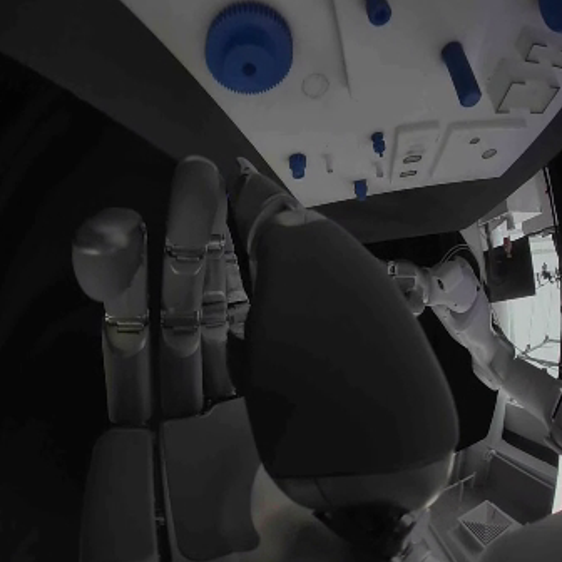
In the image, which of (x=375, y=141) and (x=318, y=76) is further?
(x=375, y=141)

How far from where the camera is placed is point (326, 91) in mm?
166

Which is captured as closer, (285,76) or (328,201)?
(285,76)

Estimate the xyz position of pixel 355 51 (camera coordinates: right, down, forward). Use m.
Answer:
(0.052, -0.122, 0.115)

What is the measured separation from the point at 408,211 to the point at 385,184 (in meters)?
0.173

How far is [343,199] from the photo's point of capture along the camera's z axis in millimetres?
402

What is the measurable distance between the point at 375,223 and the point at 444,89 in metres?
0.405

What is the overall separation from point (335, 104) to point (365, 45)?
71 millimetres

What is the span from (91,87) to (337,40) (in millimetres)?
203

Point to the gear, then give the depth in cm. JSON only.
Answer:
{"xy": [251, 44], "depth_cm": 10.5}

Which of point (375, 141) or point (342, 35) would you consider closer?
point (342, 35)

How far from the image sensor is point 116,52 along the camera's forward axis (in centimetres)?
10.3

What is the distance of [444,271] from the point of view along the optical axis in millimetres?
355

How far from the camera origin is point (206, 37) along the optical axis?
0.112 meters

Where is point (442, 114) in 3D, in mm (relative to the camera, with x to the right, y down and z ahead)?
(172, -136, 176)

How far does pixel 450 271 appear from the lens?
34.9cm

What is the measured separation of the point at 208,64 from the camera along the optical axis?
122 millimetres

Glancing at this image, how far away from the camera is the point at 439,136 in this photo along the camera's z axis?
20.3cm
